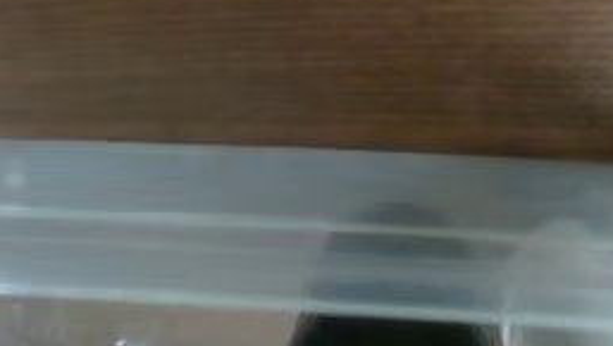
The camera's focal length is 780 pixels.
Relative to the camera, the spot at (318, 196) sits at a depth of 20 cm.
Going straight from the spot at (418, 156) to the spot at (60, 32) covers 10 cm.
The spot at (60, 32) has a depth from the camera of 20 cm.
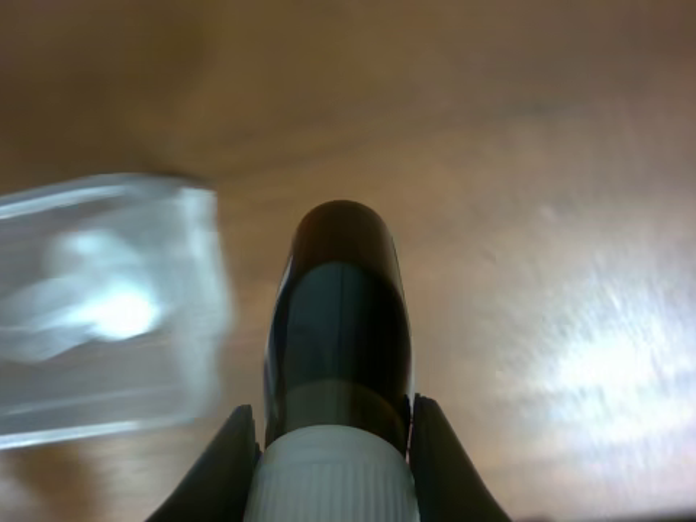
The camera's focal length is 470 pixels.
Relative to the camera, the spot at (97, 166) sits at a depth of 32 cm.
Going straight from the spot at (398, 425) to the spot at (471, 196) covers 26 cm.
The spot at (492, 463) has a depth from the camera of 37 cm.
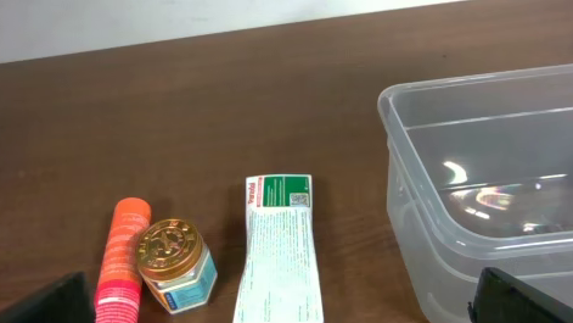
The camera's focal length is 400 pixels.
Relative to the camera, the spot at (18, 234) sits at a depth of 32 cm.
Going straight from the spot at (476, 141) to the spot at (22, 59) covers 62 cm.
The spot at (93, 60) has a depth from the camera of 56 cm.
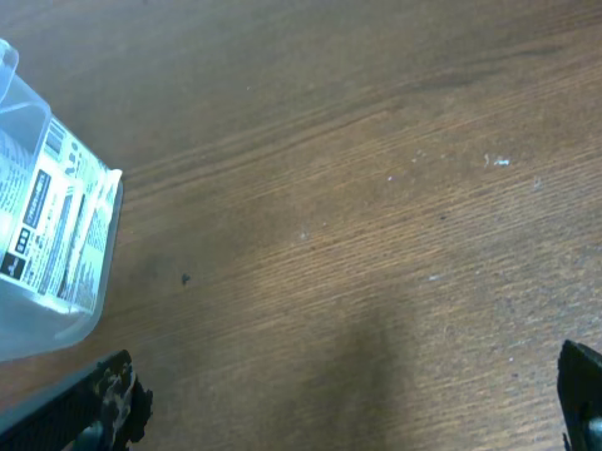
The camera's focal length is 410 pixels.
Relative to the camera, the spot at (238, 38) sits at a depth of 32 cm.
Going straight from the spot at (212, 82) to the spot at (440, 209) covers 20 cm.
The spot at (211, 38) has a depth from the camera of 33 cm.
